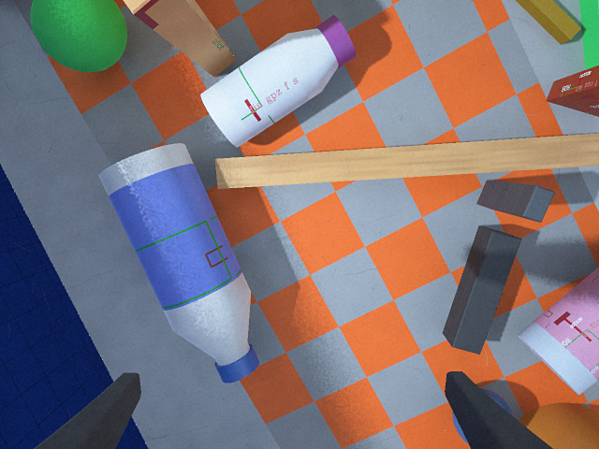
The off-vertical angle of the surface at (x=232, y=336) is 46°.
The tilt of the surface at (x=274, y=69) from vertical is 84°.
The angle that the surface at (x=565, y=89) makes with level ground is 90°.
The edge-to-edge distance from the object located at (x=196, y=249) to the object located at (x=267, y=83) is 2.9 cm.
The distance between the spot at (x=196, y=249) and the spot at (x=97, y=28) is 15.2 cm.
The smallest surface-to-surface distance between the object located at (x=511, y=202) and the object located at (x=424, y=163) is 0.6 cm.
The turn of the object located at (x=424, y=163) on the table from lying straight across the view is 4°.
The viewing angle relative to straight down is 9°.
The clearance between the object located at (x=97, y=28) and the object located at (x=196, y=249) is 6.8 cm.
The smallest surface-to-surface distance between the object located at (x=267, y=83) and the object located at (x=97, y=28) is 6.2 cm.
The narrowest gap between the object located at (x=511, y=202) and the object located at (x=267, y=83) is 12.9 cm.
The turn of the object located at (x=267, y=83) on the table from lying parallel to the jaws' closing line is 33°.
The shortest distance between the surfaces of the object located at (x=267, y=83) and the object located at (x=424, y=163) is 0.7 cm.
